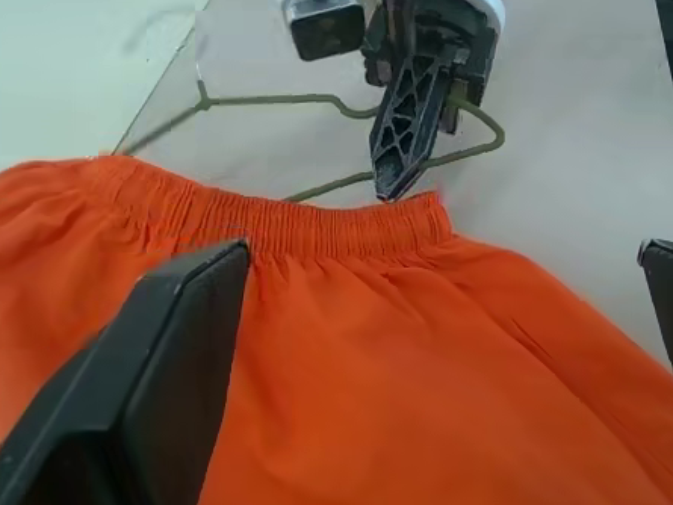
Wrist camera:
(1) Would you say the spot at (x=533, y=415) is behind the spot at (x=136, y=55), depth-wise, from the camera's view? Reply YES or NO.
Solution: NO
(2) Would you say the spot at (x=613, y=405) is behind the spot at (x=46, y=327), depth-wise, from the camera's view? Reply YES or NO.
Solution: NO
(3) Would you say the spot at (x=167, y=123) is behind the spot at (x=380, y=484), depth-wise, from the camera's view? Reply YES or NO.
Solution: YES
